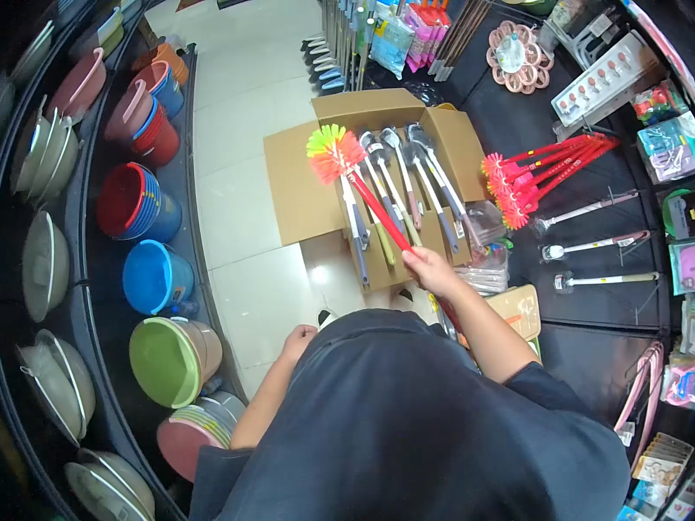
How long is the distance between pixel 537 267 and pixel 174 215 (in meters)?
1.765

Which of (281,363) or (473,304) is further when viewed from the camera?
(281,363)

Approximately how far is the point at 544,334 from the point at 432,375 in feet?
3.833

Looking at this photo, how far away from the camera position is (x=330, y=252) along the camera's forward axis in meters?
1.463

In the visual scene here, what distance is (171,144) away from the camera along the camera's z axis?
1.147m

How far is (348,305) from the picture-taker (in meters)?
1.401

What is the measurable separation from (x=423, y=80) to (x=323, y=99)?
588 millimetres

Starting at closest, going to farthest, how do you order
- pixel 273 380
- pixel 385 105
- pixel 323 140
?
pixel 323 140 < pixel 273 380 < pixel 385 105

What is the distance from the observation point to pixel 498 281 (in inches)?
39.49

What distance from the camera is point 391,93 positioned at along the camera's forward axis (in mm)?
948

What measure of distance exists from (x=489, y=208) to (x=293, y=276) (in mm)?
1061

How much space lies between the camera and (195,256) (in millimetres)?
1247

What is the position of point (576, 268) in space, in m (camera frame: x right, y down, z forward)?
(0.859, 0.029, 0.732)

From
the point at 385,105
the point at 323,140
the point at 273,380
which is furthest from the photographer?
the point at 385,105

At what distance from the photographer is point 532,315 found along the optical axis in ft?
3.224

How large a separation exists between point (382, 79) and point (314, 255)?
107.4 cm

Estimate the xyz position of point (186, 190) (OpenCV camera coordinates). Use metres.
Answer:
(-0.917, -0.393, 1.283)

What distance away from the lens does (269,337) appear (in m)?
1.360

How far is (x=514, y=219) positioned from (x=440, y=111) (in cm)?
52.3

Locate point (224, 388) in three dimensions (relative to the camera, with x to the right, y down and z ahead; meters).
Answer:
(-0.628, 0.636, 1.127)

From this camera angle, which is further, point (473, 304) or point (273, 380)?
point (273, 380)

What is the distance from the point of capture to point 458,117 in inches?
36.13

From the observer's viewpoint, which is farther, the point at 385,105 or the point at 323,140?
the point at 385,105
